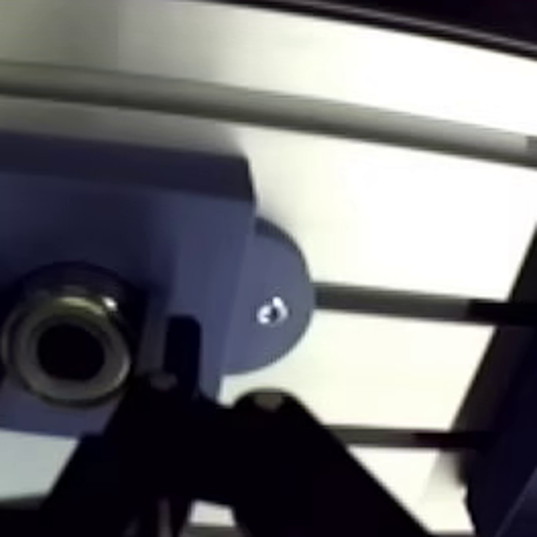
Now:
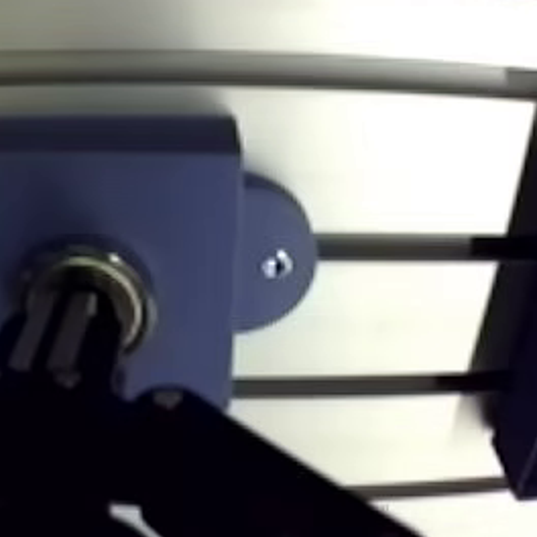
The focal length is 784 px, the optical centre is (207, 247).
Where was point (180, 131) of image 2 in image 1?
[191, 167]
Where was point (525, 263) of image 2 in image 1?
[520, 329]
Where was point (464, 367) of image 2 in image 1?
[447, 425]
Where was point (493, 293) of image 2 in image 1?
[485, 357]
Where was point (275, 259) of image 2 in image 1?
[271, 305]
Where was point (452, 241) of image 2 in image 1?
[451, 302]
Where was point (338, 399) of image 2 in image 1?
hidden
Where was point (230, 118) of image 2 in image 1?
[243, 159]
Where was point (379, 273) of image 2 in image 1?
[373, 327]
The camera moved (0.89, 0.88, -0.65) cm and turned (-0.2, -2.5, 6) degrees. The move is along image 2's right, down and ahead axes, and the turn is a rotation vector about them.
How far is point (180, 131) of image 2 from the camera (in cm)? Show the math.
Match in image 1: (191, 167)
Lens distortion: small
Without the rotation = (191, 167) rotated by (0.2, 2.5, -6) degrees = (217, 165)
Shift in x = 217 - 180 = 37 px
Pixels from centre = 217 - 207 = 10 px
Depth = (focal length × move right - pixels from centre × move ahead) / shift = (784 × 0.89 - 10 × (-0.65)) / 37 = (697.76 - (-6.5)) / 37 = 704.26 / 37 = 19.0 cm
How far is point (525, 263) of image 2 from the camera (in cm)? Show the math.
Match in image 1: (520, 329)
Lens distortion: too large to triangulate
Estimated depth ≈ 22.0 cm
